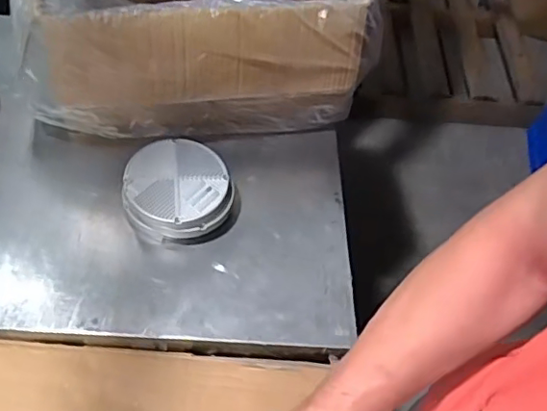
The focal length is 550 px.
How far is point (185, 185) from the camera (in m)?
0.731
